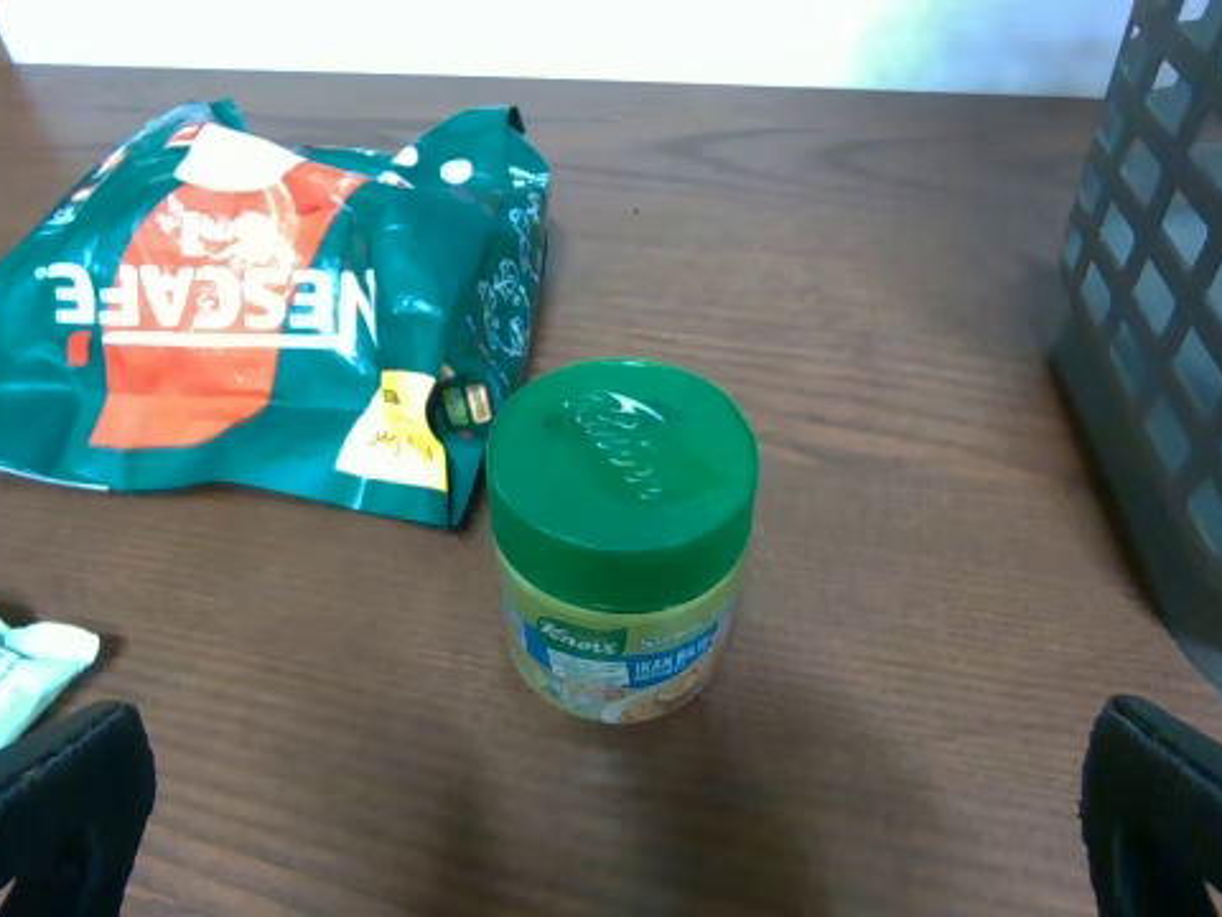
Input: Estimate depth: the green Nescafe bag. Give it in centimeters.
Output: about 29.0cm
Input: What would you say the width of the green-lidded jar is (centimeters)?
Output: about 6.0cm
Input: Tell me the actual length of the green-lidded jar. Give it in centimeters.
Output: about 9.9cm
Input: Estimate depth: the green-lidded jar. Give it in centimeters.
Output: about 18.1cm
